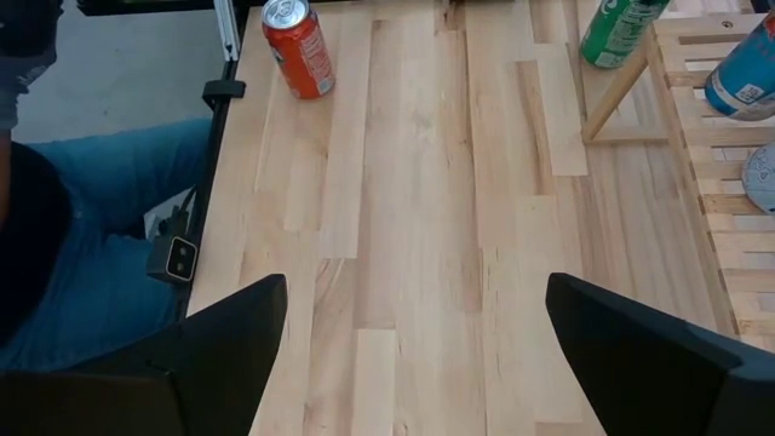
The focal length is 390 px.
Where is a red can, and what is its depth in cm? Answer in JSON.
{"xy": [292, 26], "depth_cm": 43.3}
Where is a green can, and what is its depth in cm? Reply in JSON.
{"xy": [623, 18], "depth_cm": 45.1}
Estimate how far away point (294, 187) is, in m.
0.499
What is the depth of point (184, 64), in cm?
166.0
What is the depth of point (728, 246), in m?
0.263
